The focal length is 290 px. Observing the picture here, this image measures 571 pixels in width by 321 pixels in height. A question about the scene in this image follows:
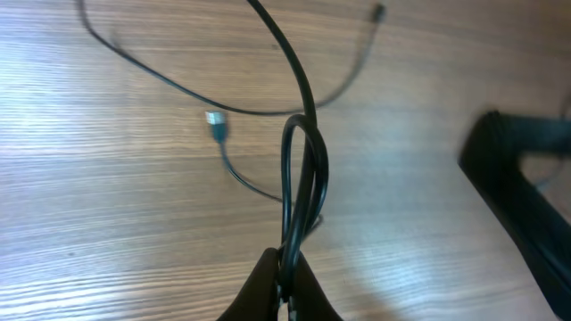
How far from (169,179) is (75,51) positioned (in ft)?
0.46

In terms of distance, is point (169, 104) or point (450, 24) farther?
point (450, 24)

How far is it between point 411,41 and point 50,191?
421 mm

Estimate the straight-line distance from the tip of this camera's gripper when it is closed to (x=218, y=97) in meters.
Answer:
0.23

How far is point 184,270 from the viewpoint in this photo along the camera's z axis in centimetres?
31.6

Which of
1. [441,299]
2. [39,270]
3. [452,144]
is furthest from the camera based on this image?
[441,299]

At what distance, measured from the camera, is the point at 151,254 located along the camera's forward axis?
0.991 ft

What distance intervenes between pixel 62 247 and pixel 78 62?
175mm

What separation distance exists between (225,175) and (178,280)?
0.417 ft

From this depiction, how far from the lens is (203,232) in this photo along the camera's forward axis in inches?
12.41

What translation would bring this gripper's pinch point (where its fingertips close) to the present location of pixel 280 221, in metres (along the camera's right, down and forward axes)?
(-0.005, 0.037, 0.246)

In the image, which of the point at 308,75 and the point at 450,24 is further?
the point at 450,24

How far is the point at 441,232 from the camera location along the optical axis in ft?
1.39

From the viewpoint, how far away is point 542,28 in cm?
41.3

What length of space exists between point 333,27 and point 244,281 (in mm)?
308

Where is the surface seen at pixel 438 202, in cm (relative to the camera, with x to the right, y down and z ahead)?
(21.8, 5.9, 41.1)

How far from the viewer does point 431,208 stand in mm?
408

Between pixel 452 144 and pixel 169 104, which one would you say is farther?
pixel 452 144

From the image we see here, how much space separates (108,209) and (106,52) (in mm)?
149

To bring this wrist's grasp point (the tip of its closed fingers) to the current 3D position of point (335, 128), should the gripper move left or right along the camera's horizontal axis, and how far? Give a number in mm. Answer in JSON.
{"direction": "right", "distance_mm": 60}

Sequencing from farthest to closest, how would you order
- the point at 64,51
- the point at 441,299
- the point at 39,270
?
the point at 441,299
the point at 39,270
the point at 64,51

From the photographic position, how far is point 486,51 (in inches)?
15.38

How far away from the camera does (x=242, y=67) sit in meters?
0.30

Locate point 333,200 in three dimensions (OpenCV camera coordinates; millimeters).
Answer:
(58, 48, 357)

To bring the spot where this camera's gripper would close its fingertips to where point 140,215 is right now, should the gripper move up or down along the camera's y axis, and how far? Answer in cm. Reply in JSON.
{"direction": "down", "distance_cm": 2.1}

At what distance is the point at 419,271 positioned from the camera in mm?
423

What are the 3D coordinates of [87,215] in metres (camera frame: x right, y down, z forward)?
(-0.192, 0.052, 0.278)
